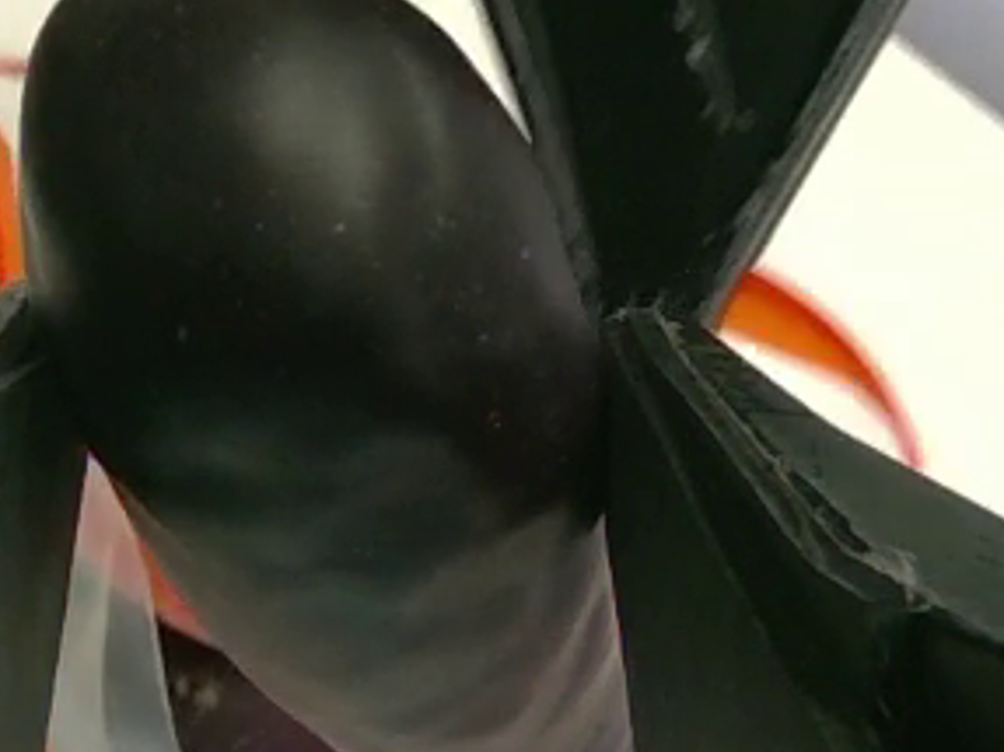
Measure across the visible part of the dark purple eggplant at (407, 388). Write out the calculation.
True size ≈ 4.2 cm
Edge pixels: (83, 416), (599, 372)
Apparent size = √((599 - 83)² + (416 - 372)²) = 518 px
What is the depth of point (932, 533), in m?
0.088
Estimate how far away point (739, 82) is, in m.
0.183
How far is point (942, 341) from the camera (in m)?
0.646
